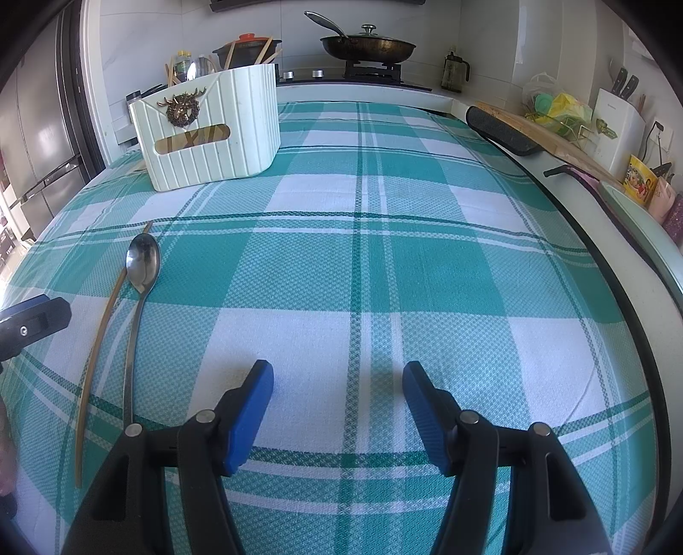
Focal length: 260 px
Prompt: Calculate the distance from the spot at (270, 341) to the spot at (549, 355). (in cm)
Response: 17.0

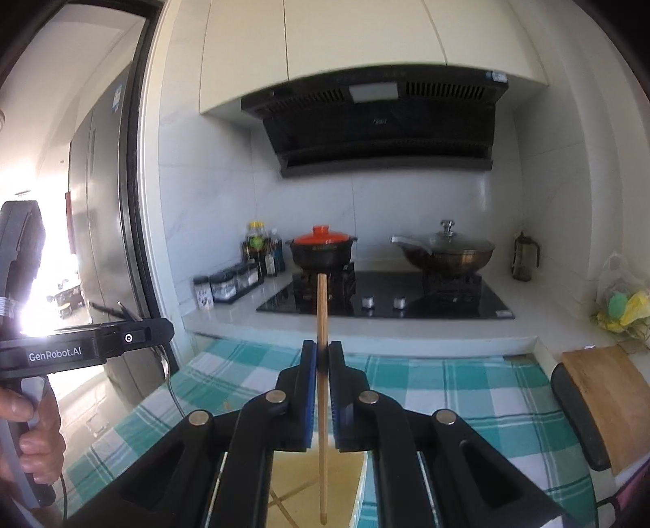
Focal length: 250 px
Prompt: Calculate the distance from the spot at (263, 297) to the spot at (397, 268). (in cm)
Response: 56.5

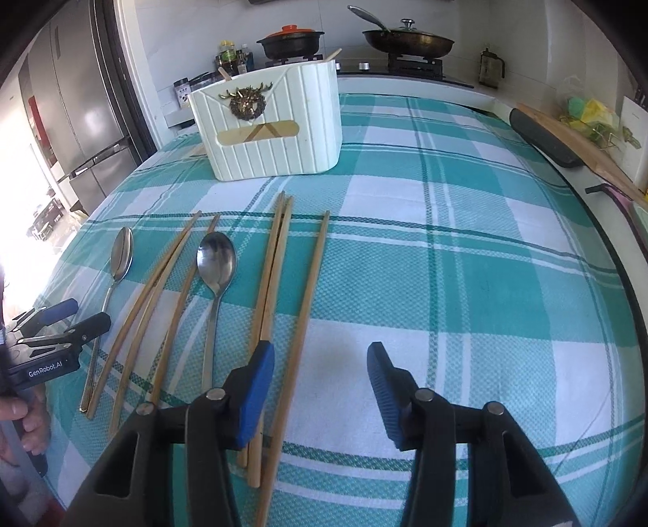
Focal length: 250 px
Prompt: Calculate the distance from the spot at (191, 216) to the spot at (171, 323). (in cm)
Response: 14.0

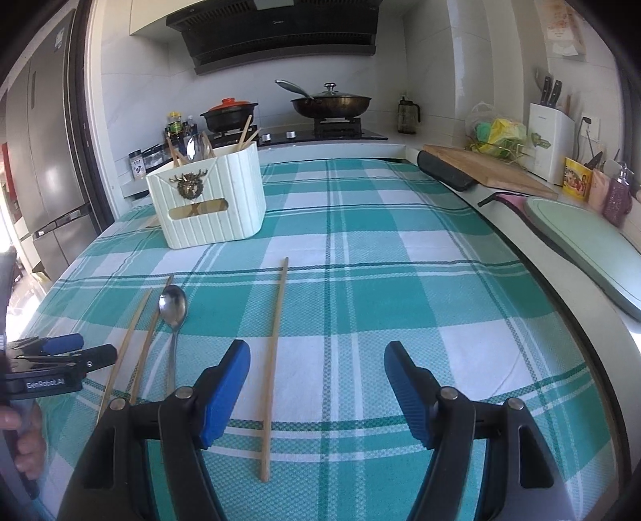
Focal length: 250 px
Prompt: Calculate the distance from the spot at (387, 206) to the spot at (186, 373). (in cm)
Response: 38.0

